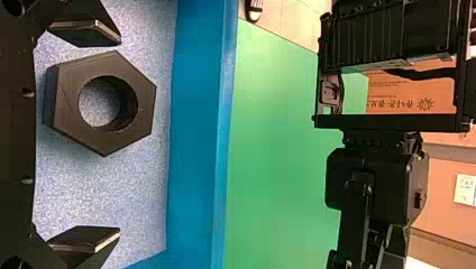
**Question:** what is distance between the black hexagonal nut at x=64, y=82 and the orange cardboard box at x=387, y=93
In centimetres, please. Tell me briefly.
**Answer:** Around 251.2 cm, point to point.

